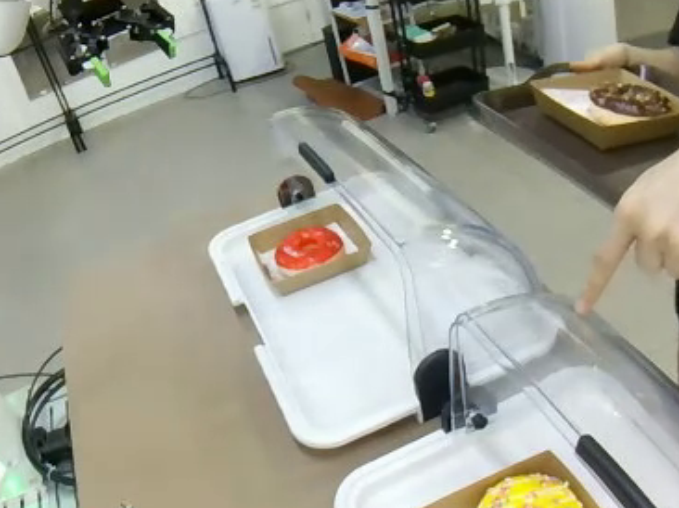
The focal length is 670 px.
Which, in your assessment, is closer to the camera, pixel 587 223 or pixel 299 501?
pixel 299 501

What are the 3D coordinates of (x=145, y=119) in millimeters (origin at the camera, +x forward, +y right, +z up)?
(3721, -1086, 784)

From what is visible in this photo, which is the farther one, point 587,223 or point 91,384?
point 587,223

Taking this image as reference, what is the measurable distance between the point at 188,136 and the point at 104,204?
24.70 inches

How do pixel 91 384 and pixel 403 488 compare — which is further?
pixel 91 384

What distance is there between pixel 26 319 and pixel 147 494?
76.42 inches

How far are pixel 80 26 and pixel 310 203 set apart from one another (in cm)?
41.1

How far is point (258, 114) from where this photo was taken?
3416 millimetres

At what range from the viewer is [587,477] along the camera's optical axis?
0.57m

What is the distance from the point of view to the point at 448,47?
9.680 feet

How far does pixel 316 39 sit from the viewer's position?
14.099 ft

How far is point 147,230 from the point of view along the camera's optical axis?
268.4 cm

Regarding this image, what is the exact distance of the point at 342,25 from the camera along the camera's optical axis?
3.54m

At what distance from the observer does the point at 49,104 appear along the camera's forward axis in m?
3.73

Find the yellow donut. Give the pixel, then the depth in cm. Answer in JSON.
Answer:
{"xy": [531, 492], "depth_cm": 53.1}

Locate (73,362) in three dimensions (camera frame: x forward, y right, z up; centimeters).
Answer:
(85.4, -35.7, -14.1)

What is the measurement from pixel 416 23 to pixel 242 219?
7.535 ft

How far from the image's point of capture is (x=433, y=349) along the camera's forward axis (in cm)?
62.6
